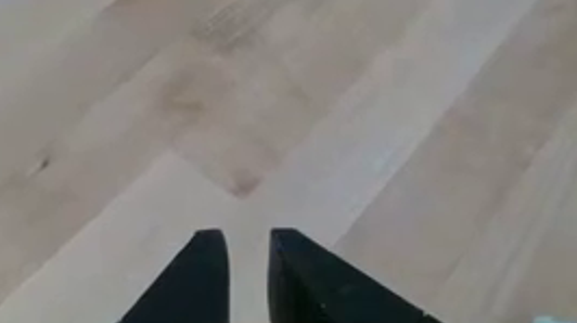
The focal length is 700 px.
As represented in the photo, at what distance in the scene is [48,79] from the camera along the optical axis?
360mm

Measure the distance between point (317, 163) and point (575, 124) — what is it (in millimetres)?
138

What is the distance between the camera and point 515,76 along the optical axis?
1.317 feet

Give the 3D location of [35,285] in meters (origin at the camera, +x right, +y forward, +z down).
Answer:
(-0.111, 0.298, 0.054)

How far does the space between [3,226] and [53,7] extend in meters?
0.144

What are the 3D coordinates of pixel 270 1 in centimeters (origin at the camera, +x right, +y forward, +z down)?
(-1.2, 41.3, -9.4)

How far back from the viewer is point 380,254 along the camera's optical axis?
0.330m

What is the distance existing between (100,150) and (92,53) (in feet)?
0.217

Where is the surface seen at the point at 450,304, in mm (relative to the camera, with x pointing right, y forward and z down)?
(68, 321, 61)

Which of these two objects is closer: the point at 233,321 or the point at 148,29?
the point at 233,321

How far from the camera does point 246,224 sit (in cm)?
32.9

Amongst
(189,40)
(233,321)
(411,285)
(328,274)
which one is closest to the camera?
(328,274)

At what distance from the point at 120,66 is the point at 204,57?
0.047m

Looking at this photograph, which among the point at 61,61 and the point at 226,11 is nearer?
the point at 61,61

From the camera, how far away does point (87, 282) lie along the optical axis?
30.2cm

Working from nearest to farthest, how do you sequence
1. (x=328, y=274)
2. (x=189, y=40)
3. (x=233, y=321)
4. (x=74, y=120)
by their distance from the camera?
1. (x=328, y=274)
2. (x=233, y=321)
3. (x=74, y=120)
4. (x=189, y=40)

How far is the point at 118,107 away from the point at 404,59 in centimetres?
15.9

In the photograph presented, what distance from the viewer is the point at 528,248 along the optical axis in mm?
342

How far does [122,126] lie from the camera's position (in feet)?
1.146

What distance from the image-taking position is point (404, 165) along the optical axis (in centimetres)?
35.9

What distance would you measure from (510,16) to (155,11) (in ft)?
0.677

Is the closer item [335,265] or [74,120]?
[335,265]

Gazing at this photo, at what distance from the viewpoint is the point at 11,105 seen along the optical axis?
348 millimetres
